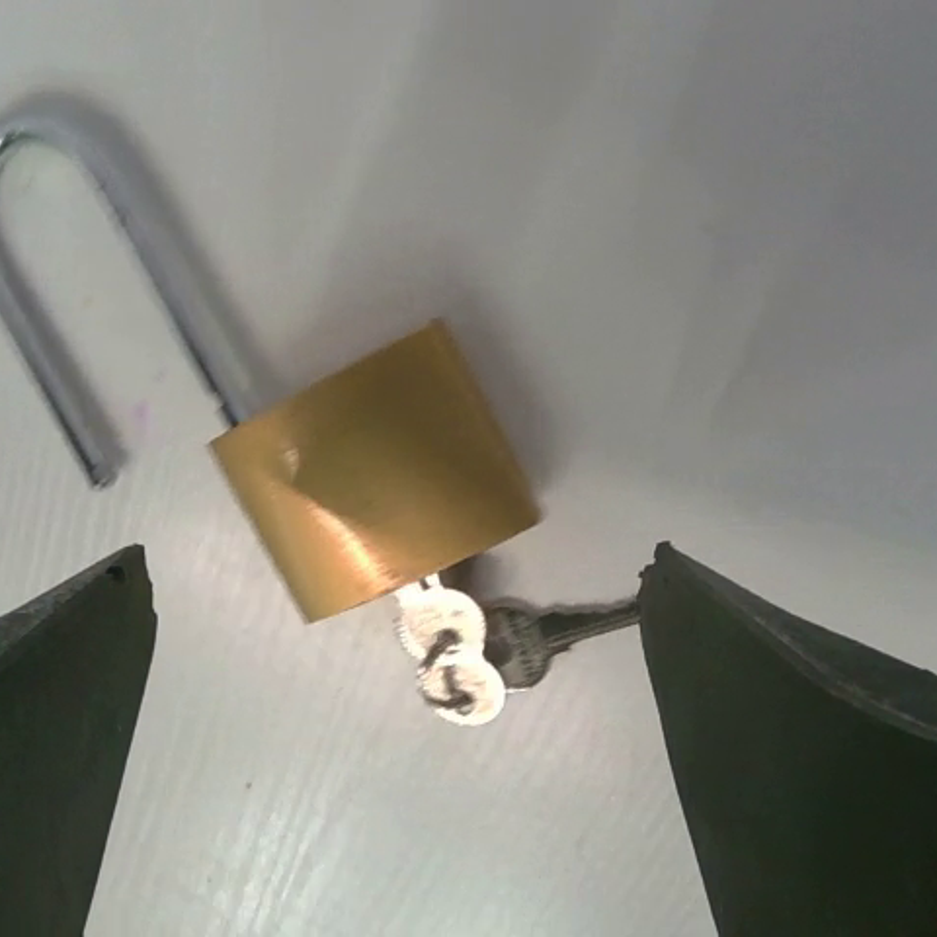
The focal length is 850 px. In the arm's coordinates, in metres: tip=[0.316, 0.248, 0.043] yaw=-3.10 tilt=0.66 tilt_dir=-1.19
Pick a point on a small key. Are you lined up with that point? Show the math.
Small key: pixel (529, 635)
Spot straight below the gripper: (417, 536)
Error right in the picture ≈ 0.020 m
Error up in the picture ≈ -0.029 m
Picture right, in the arm's axes = (cos(yaw), sin(yaw)) = (cos(-3.10), sin(-3.10)) = (-0.999, -0.042)
Picture up, in the arm's axes = (-sin(yaw), cos(yaw)) = (0.042, -0.999)
Move = error right · picture right + error up · picture up = 0.020 · (-0.999, -0.042) + (-0.029) · (0.042, -0.999) = (-0.021, 0.028) m
New position = tip + move = (0.316, 0.248) + (-0.021, 0.028) = (0.295, 0.276) m
Length of the move = √((-0.021)² + 0.028²) = 0.035 m
Lined up (within 0.02 m)? 0.035 ≥ 0.02, so no
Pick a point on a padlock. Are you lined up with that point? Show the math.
Padlock: pixel (373, 473)
Spot straight below the gripper: (417, 536)
Error right in the picture ≈ -0.009 m
Error up in the picture ≈ 0.012 m
Picture right, in the arm's axes = (cos(yaw), sin(yaw)) = (cos(-3.10), sin(-3.10)) = (-0.999, -0.042)
Picture up, in the arm's axes = (-sin(yaw), cos(yaw)) = (0.042, -0.999)
Move = error right · picture right + error up · picture up = -0.009 · (-0.999, -0.042) + 0.012 · (0.042, -0.999) = (0.009, -0.012) m
New position = tip + move = (0.316, 0.248) + (0.009, -0.012) = (0.325, 0.236) m
Length of the move = √(0.009² + (-0.012)²) = 0.015 m
Lined up (within 0.02 m)? 0.015 < 0.02, so yes
